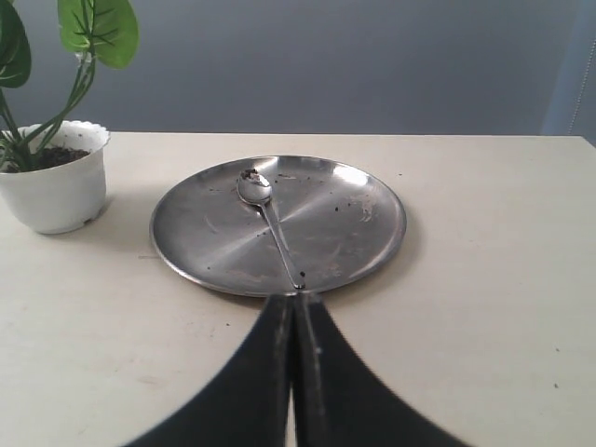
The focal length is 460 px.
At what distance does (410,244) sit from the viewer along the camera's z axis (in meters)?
0.451

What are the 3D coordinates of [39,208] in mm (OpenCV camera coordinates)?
(-248, 5, 447)

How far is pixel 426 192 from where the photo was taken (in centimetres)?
53.6

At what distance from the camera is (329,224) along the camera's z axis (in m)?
0.478

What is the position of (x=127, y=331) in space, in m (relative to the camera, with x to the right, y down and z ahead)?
(-0.132, 0.101, 0.360)

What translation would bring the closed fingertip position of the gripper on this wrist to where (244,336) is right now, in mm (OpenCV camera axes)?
(-39, 71, 232)

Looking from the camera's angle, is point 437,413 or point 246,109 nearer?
point 437,413

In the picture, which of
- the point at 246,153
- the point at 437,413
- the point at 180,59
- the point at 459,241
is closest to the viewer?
the point at 437,413

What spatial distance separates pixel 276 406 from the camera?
6.9cm

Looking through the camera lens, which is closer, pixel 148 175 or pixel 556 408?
pixel 556 408

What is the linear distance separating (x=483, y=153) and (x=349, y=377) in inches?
23.80

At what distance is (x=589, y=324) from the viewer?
35.9 cm

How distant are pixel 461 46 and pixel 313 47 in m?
0.278

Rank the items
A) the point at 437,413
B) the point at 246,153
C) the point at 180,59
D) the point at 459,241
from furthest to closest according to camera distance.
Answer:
the point at 180,59 → the point at 246,153 → the point at 459,241 → the point at 437,413

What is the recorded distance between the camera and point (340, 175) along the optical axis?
1.818 ft

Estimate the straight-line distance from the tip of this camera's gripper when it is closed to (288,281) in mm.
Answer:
286

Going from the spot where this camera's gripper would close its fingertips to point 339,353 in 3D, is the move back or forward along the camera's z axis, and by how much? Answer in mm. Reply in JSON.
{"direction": "back", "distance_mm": 34}

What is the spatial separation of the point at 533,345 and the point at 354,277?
5.59 inches

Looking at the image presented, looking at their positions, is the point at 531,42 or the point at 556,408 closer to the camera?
the point at 556,408

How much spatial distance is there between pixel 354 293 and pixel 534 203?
10.09 inches

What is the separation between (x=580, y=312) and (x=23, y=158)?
1.701ft

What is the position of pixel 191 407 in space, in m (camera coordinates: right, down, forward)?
(-0.016, 0.030, 0.069)

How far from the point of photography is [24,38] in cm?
35.1

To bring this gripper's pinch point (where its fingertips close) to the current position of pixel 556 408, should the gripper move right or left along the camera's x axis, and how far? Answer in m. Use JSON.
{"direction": "right", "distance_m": 0.168}

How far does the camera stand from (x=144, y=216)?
503mm

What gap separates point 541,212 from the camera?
49.5 centimetres

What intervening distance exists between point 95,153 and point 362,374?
43.6cm
